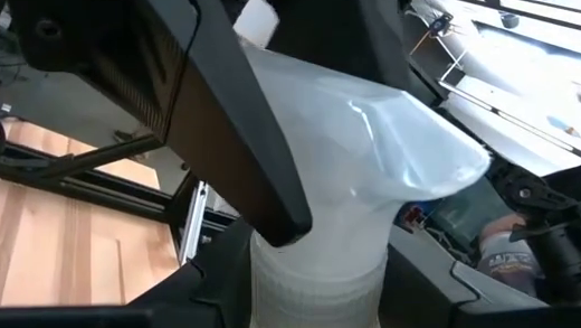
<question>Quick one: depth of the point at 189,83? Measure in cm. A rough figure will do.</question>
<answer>7</answer>
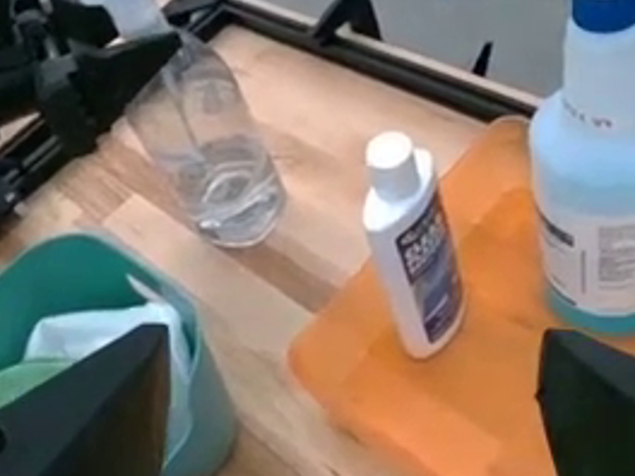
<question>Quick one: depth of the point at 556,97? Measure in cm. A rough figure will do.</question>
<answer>43</answer>
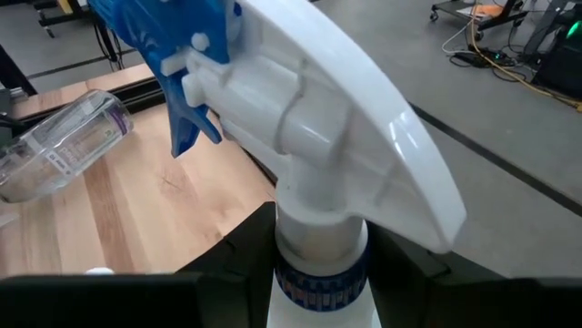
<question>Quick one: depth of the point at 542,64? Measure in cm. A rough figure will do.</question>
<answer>213</answer>
